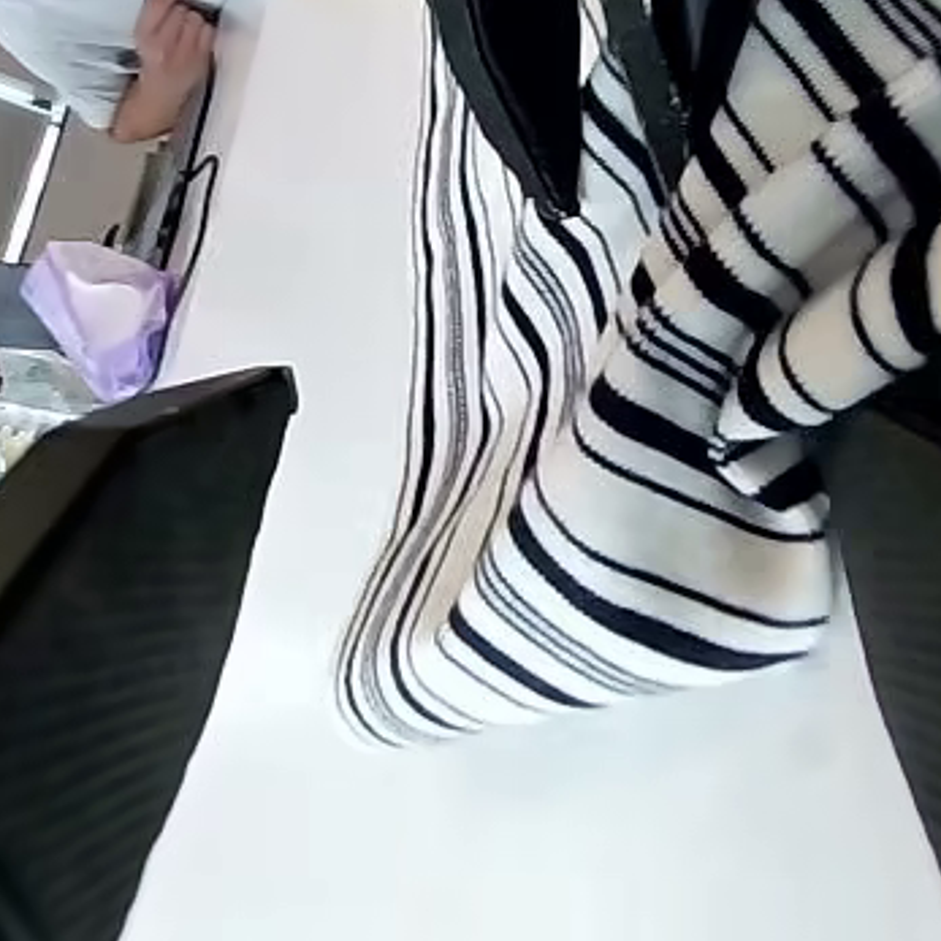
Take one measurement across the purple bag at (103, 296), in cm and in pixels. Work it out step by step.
Real span ≈ 9.0 cm
Edges: (73, 363), (123, 254)
Span in pixels = sqrt((123 - 73)^2 + (363 - 254)^2) = 120 px
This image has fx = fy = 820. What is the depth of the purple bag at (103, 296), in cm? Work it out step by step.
Depth = focal length * real span / span in pixels = 820 * 9.0 / 120 = 61.5 cm
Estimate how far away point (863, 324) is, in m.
0.08
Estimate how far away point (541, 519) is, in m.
0.11
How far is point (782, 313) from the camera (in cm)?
9.1
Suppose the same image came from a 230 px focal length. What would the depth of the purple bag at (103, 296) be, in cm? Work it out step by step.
Depth = focal length * real span / span in pixels = 230 * 9.0 / 120 = 17.2 cm
